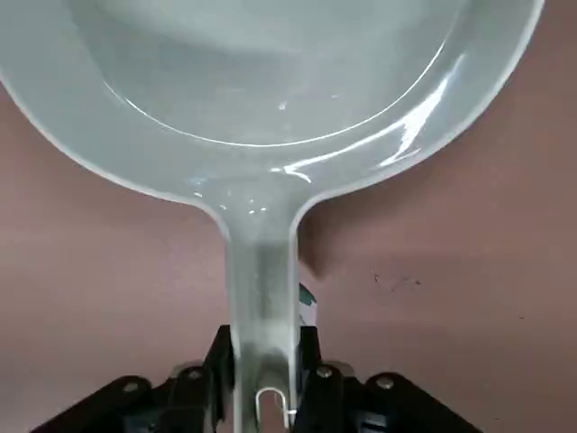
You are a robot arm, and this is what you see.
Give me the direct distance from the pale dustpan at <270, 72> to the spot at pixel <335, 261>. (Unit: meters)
0.122 meters

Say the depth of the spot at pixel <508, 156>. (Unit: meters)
0.197 meters

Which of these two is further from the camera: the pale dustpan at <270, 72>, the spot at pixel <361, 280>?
the spot at pixel <361, 280>

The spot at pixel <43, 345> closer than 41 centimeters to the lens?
yep

